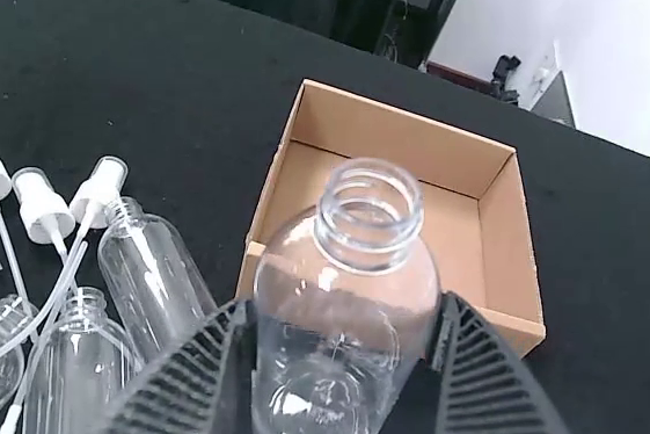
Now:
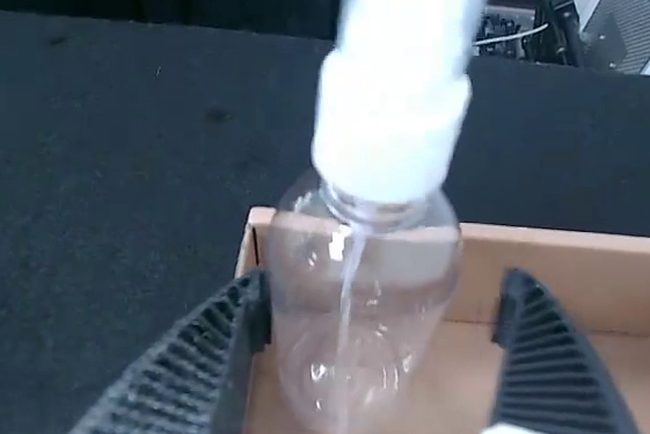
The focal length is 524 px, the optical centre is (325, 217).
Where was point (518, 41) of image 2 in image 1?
hidden
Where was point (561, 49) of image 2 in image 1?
hidden
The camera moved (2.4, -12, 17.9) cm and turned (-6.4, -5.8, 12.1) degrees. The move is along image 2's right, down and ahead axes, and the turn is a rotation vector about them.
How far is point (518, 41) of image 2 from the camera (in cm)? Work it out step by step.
In image 1: hidden, so can't triangulate
Depth by eye ~ 142.7 cm
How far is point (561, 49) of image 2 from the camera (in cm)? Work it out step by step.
In image 1: hidden, so can't triangulate
Depth by eye ~ 124.6 cm
